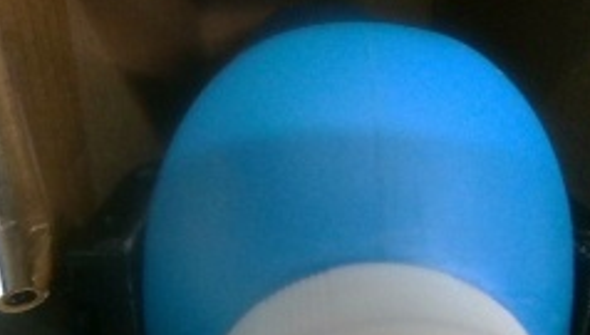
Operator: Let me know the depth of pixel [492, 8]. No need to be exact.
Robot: approx. 16 centimeters
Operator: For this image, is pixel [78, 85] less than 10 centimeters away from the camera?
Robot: yes
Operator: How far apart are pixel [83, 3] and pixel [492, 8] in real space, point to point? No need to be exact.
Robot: approx. 11 centimeters
